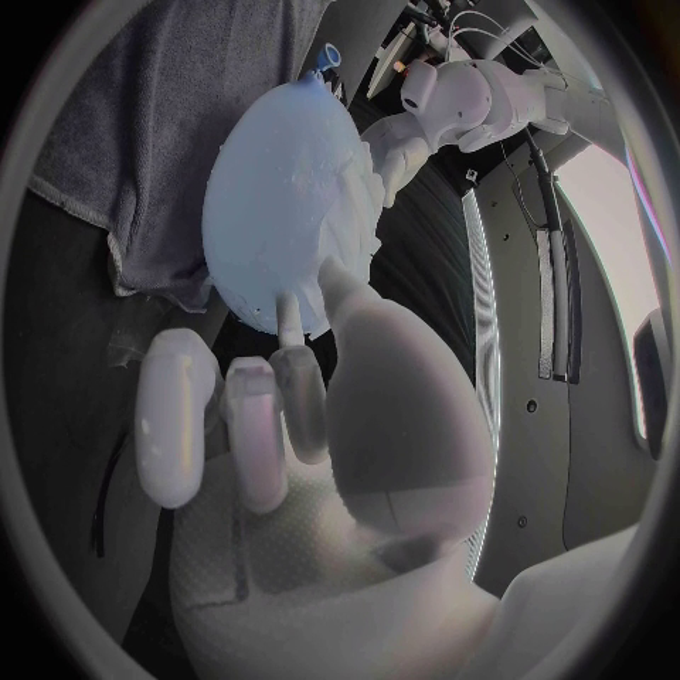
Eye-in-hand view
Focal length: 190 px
point (384, 275) ↔ point (469, 172) distance (metres): 2.4
point (431, 177) depth (from camera) (metres): 1.8
3D distance between point (466, 176) and point (431, 177) (metres): 0.8
further back: point (186, 252) or point (496, 352): point (496, 352)
estimated depth of point (427, 200) (metres): 1.5
camera range to point (466, 176) (metres): 1.9
depth to point (469, 172) (metres): 1.9
